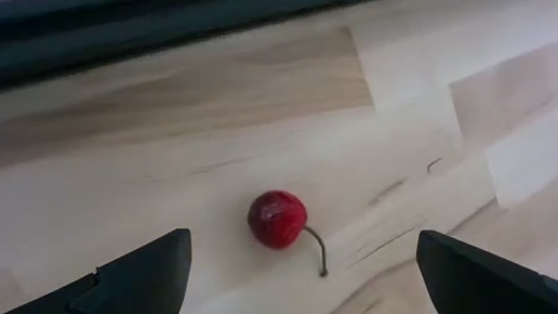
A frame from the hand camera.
What 3D move, in the hand's own frame, puts the fingertips on the dark frame rail at pixel (142,39)?
Options: right 0.056 m, down 0.061 m, forward 0.035 m | right 0.056 m, up 0.061 m, forward 0.035 m | left 0.056 m, up 0.061 m, forward 0.035 m | left 0.056 m, down 0.061 m, forward 0.035 m
left 0.056 m, up 0.061 m, forward 0.035 m
The gripper needs to line up with the small red cherry at pixel (277,219); what side-to-side move does that take?
left 0.009 m
What's the remaining forward stroke to the small red cherry at pixel (277,219)?
Options: 0.025 m | 0.104 m | 0.051 m | 0.214 m
0.025 m
